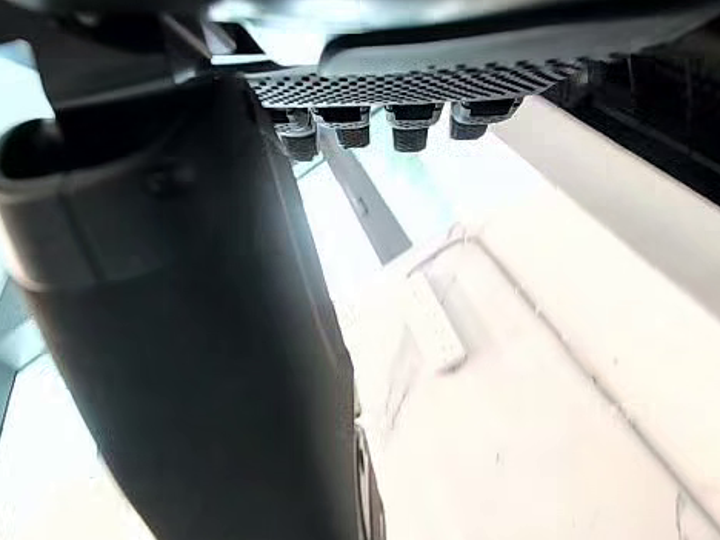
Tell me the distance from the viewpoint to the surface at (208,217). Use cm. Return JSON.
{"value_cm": 5}
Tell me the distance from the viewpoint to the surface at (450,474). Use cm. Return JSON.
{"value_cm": 75}
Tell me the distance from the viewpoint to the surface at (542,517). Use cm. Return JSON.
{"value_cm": 65}
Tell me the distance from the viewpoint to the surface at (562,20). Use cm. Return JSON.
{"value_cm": 5}
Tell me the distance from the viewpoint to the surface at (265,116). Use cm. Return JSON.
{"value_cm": 6}
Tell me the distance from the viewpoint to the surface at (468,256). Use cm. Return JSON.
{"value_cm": 97}
